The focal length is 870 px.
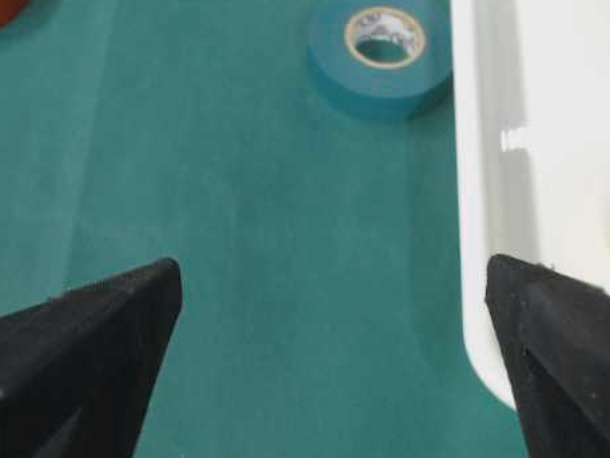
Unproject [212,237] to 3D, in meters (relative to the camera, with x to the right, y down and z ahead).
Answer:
(-0.038, 0.003, 0.358)

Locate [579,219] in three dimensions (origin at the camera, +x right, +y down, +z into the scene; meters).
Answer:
(0.118, -0.004, 0.366)

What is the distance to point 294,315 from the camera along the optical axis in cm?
34.1

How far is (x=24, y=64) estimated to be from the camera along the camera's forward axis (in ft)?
1.31

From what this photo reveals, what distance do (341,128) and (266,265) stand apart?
3.01 inches

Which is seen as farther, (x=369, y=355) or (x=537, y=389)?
(x=369, y=355)

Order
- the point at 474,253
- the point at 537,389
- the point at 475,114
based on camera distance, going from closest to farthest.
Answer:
the point at 537,389 < the point at 474,253 < the point at 475,114

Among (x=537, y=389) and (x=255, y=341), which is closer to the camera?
(x=537, y=389)

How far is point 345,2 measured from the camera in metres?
0.41

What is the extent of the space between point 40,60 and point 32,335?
1.035ft

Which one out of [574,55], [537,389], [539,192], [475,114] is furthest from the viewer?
[574,55]

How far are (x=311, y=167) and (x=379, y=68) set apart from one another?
5.4cm

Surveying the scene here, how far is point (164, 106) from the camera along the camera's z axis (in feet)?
1.28

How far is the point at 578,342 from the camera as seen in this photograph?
107 mm

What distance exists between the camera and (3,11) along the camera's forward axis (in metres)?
0.40

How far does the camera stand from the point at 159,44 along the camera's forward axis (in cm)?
40.8

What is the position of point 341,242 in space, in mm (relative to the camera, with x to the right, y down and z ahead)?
(15, 6, 359)

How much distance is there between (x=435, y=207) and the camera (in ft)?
1.21

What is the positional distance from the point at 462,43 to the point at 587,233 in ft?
0.32

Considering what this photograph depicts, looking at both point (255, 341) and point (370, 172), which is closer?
point (255, 341)

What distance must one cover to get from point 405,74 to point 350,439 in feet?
0.54

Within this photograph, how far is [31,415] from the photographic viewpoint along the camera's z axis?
99 mm

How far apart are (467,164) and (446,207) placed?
0.04 m
